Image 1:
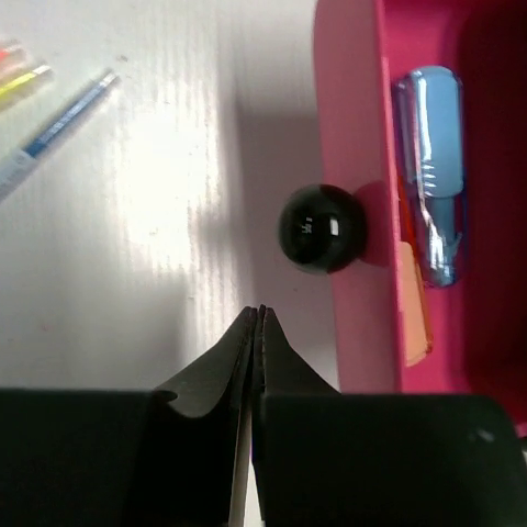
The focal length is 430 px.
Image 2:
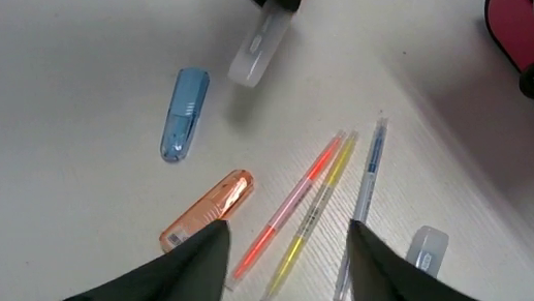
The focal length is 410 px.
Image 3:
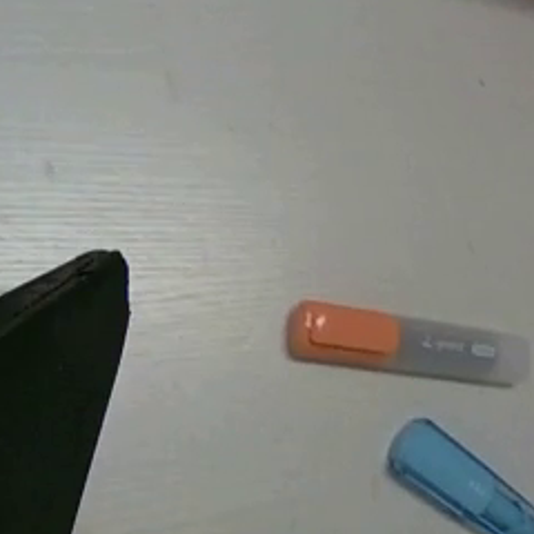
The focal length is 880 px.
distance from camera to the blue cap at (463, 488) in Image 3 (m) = 0.38
